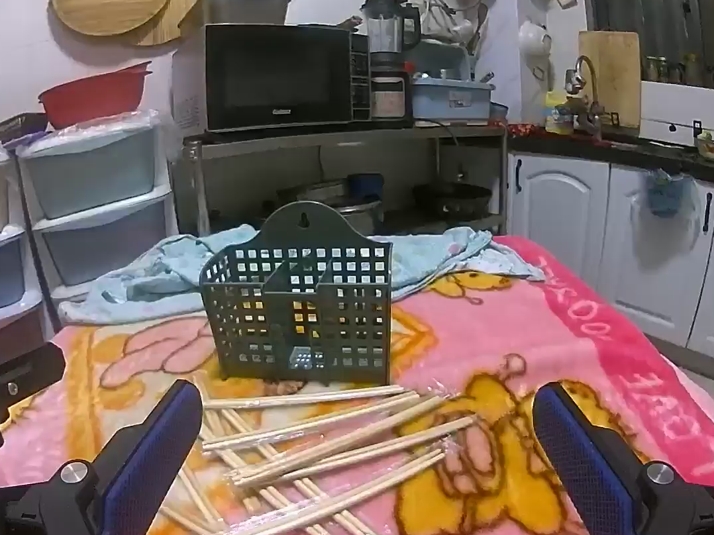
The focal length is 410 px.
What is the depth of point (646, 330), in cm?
122.6
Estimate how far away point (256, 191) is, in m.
1.297
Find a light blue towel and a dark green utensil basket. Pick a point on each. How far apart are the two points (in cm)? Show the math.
Light blue towel: at (159, 283), depth: about 56.4 cm
Dark green utensil basket: at (296, 300), depth: about 35.4 cm
Gap across the image: about 25.4 cm
Depth gap = 56.4 - 35.4 = 21.0 cm
Straight-line distance = sqrt(gap across the image^2 + depth gap^2) = sqrt(25.4^2 + 21.0^2) = 33.0 cm
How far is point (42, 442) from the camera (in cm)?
27.4
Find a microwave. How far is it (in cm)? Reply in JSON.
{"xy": [237, 76], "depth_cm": 81.4}
